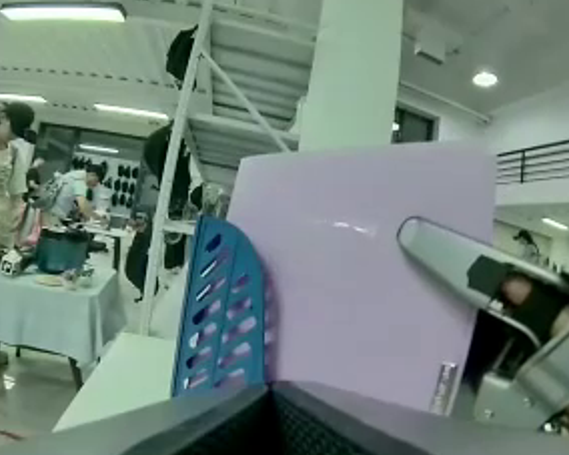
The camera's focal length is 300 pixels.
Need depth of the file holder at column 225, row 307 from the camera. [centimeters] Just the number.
26.8
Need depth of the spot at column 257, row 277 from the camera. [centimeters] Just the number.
25.3
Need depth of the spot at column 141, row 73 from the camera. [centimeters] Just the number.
360.4
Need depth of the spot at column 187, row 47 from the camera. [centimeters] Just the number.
104.3
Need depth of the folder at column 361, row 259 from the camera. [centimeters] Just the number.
21.7
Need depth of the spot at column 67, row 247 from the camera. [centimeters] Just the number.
129.7
